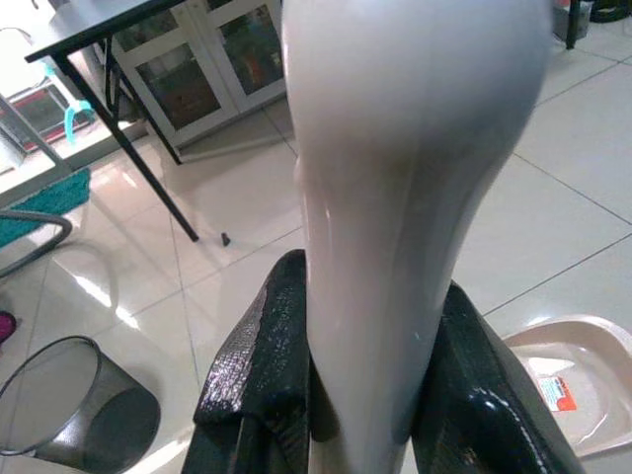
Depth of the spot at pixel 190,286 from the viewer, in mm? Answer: 1231 millimeters
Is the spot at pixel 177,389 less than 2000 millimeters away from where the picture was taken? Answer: yes
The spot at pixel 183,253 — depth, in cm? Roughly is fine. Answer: 135 centimeters
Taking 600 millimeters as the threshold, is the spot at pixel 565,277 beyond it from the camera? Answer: yes
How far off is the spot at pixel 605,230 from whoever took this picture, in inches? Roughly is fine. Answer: 36 inches
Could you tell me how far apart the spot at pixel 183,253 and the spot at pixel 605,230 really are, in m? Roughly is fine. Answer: 1.19 meters
